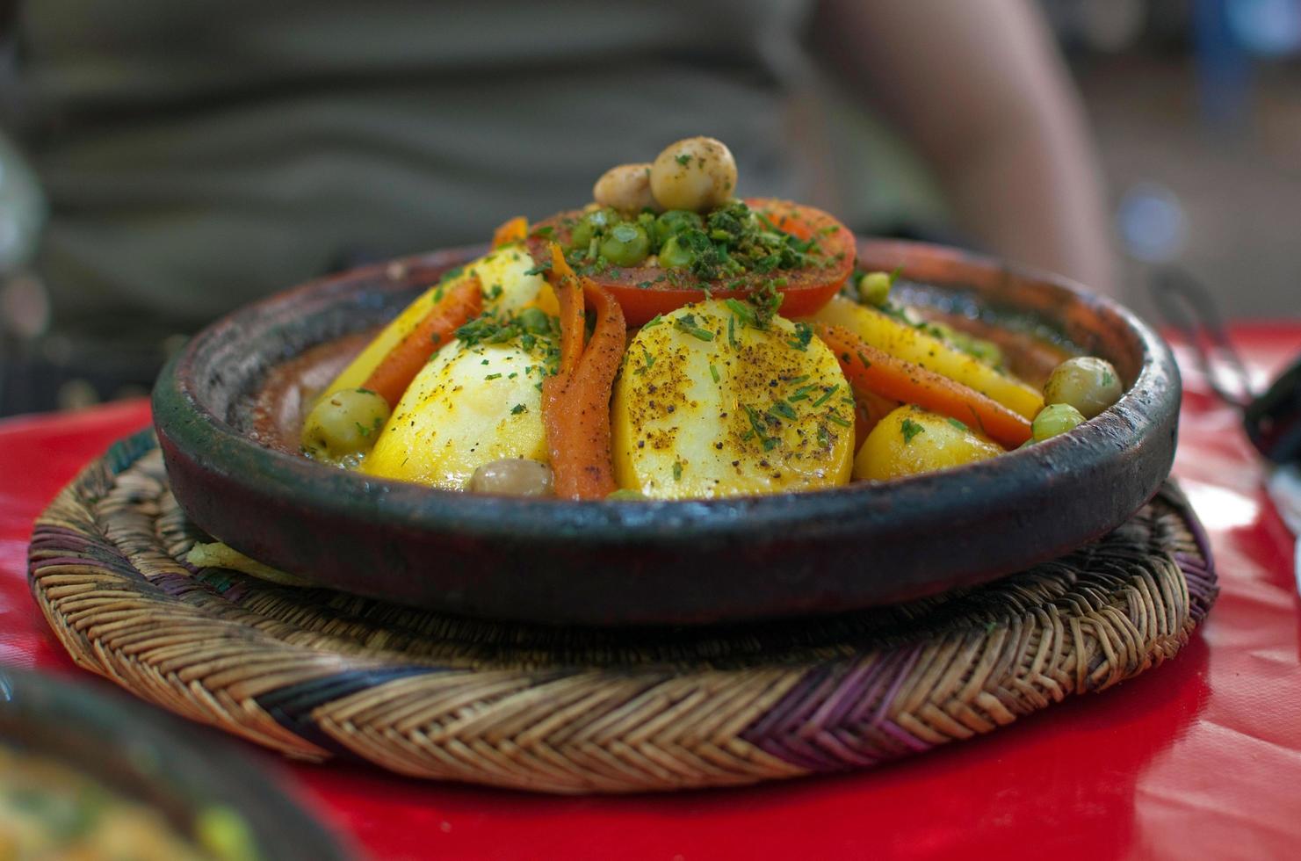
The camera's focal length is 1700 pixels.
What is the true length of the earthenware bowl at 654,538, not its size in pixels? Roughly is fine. Roughly 22 cm.
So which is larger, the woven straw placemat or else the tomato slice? The woven straw placemat.
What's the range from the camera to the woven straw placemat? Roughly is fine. Roughly 37 cm.
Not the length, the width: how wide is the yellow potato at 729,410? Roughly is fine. Roughly 6 cm.
